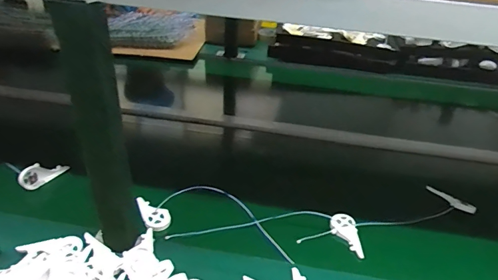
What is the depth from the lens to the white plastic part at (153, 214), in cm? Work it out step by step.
Opposite edges: (136, 201), (171, 218)
Actual span across the view ≈ 7.4 cm
Span in the image = sqrt((171 - 136)^2 + (218 - 201)^2) = 39 px
Focal length ≈ 380 px
Distance from the camera = focal length * actual span / span in the image = 380 * 7.4 / 39 = 72.1 cm
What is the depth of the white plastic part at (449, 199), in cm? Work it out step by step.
Opposite edges: (425, 188), (476, 210)
Actual span across the view ≈ 11.5 cm
Span in the image = sqrt((476 - 425)^2 + (210 - 188)^2) = 56 px
Distance from the camera = focal length * actual span / span in the image = 380 * 11.5 / 56 = 78.0 cm
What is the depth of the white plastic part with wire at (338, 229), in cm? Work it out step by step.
Opposite edges: (296, 240), (364, 257)
Actual span across the view ≈ 13.1 cm
Span in the image = sqrt((364 - 296)^2 + (257 - 240)^2) = 70 px
Distance from the camera = focal length * actual span / span in the image = 380 * 13.1 / 70 = 71.1 cm
